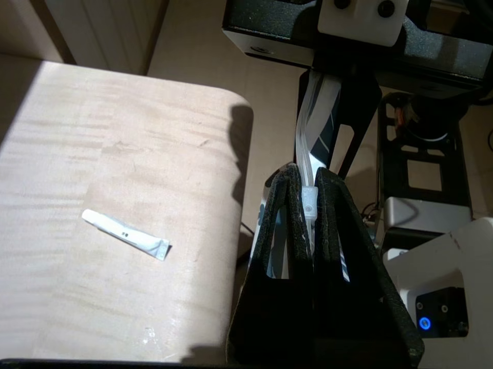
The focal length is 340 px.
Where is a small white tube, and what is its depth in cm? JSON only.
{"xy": [152, 245], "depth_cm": 26.6}
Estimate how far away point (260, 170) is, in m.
1.145
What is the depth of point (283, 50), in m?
0.147
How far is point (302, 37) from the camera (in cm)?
13.3
